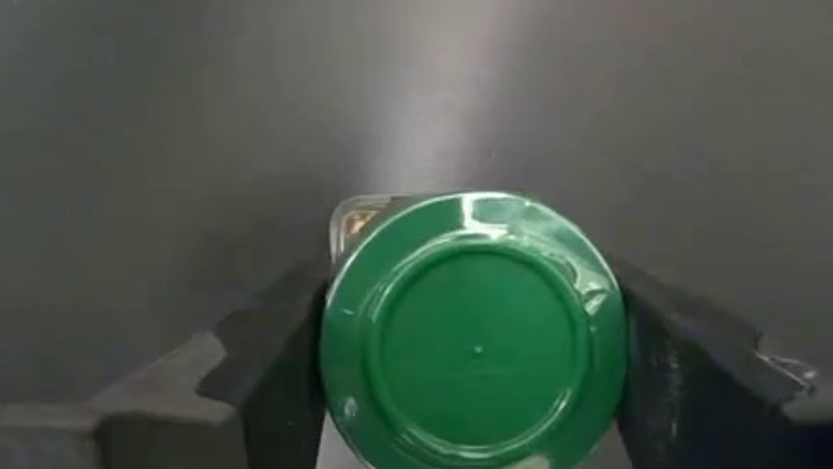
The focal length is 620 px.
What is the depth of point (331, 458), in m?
0.189
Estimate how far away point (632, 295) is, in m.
0.087
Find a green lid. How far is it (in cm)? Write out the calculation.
Location: (473, 354)
Opposite edges: (321, 348), (625, 348)
Size in the image = 625 - 321 = 304 px
True size ≈ 4.3 cm
Distance = focal length · true size / size in the image = 620 · 4.3 / 304 = 8.8 cm
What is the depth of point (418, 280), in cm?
8.1
